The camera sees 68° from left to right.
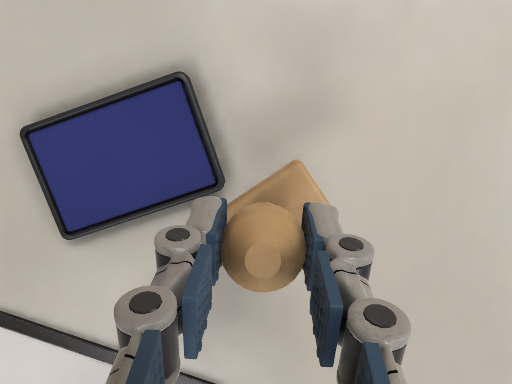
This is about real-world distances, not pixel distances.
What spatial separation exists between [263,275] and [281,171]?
69 mm

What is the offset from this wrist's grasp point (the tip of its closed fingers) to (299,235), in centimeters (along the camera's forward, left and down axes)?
(-0.7, -1.2, -0.6)

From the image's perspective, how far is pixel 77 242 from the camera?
0.253m

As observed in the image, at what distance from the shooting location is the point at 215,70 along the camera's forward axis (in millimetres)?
234

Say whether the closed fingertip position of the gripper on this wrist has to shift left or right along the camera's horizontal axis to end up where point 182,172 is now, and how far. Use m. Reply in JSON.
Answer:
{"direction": "left", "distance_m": 0.047}

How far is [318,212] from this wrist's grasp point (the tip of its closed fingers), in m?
0.024

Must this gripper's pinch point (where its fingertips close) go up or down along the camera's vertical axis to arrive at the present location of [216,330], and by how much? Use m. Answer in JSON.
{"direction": "down", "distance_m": 0.073}

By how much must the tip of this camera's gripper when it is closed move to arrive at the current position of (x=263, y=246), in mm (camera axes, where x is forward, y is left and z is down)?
(-14, 0, -3)

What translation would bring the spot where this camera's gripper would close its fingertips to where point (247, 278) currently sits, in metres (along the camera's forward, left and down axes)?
(-0.010, 0.005, 0.009)

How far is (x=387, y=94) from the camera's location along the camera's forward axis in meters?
0.233

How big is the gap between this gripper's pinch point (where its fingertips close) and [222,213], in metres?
0.020

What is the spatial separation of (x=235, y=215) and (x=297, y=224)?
0.074 ft

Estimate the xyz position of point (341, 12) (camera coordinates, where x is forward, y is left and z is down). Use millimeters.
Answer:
(227, -51, -107)

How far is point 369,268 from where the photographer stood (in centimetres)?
11.9

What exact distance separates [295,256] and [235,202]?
63 mm

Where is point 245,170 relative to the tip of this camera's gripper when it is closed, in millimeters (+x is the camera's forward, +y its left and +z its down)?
(104, 9, -34)

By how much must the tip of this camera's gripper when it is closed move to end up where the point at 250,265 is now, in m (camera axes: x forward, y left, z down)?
(-0.013, 0.004, 0.003)

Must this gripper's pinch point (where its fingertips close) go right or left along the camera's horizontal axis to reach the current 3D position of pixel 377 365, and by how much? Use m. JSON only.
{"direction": "right", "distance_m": 0.023}

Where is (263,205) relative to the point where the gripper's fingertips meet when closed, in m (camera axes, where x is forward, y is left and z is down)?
(0.000, 0.000, -0.016)

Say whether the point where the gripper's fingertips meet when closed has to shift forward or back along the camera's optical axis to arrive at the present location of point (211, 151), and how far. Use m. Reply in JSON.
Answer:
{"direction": "forward", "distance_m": 0.091}
